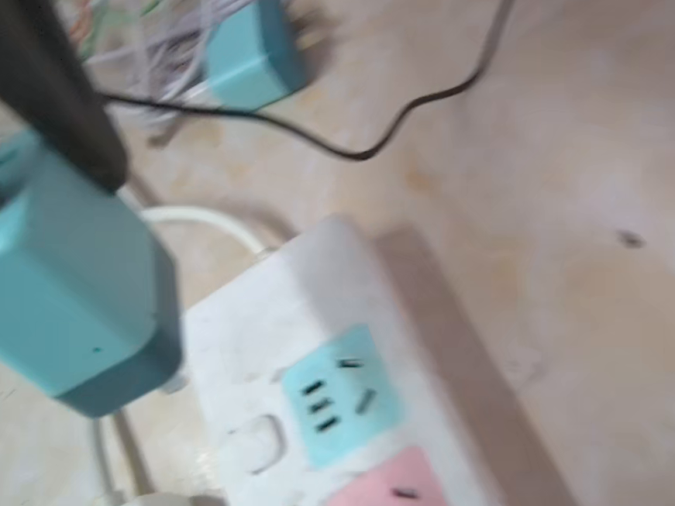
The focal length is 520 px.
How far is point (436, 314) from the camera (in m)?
0.200
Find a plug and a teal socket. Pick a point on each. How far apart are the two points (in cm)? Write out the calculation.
Plug: pixel (52, 286), depth ~ 9.1 cm
Teal socket: pixel (342, 394), depth ~ 16.9 cm
Difference in the image plane ~ 5.6 cm
Depth difference = 16.9 - 9.1 = 7.8 cm
Total distance = sqrt(difference in the image plane**2 + depth difference**2) = sqrt(5.6**2 + 7.8**2) = 9.6 cm
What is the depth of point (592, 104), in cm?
20.8
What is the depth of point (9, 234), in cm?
8.5
